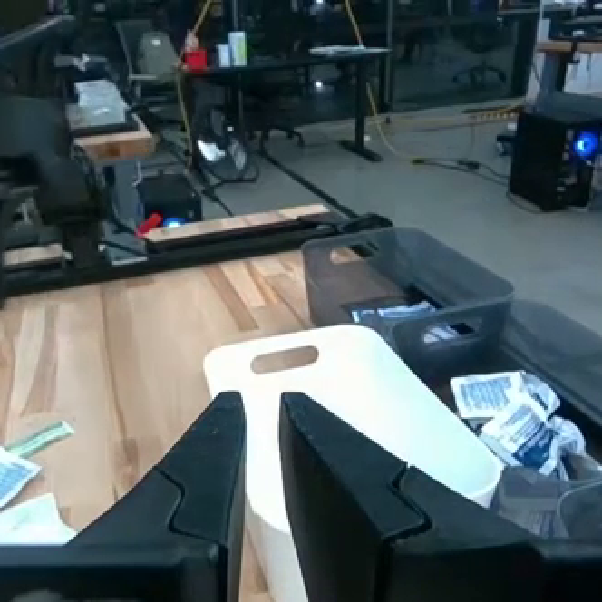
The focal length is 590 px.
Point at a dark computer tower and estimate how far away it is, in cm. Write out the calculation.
Pixel: (557, 142)
Edges: (547, 211), (561, 116)
Size in the image = √((561 - 547)² + (211 - 116)²) = 96 px
Actual size ≈ 47.0 cm
Distance from the camera = focal length · actual size / size in the image = 590 · 47.0 / 96 = 288.9 cm
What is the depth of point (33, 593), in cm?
3.3
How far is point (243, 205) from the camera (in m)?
3.412
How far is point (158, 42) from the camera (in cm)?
380.1
